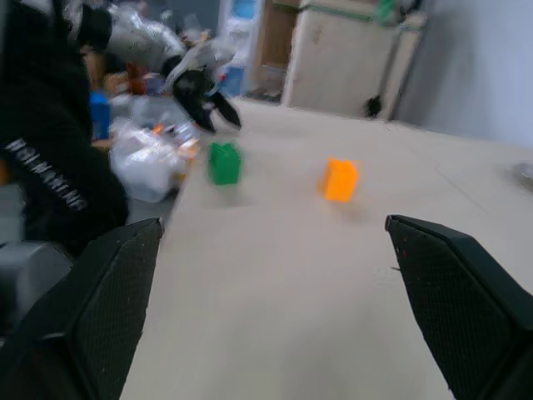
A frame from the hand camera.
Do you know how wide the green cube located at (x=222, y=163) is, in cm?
4.0 centimetres
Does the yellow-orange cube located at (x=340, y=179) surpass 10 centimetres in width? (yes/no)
no
